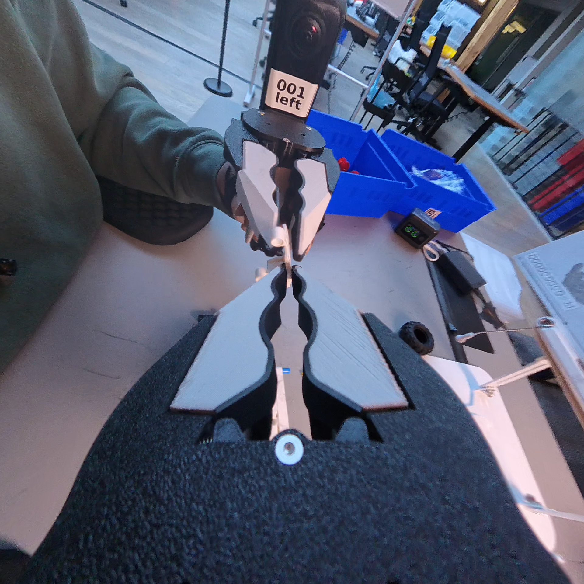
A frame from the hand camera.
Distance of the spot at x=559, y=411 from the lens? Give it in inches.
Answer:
61.8 inches
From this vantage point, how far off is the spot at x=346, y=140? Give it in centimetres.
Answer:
59.3 centimetres
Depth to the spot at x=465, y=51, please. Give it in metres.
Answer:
4.022 metres
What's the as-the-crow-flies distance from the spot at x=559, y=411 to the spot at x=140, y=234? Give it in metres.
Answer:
2.437 metres
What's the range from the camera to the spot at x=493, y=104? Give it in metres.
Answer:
2.516 metres
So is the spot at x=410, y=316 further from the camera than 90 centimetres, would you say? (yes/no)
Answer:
No
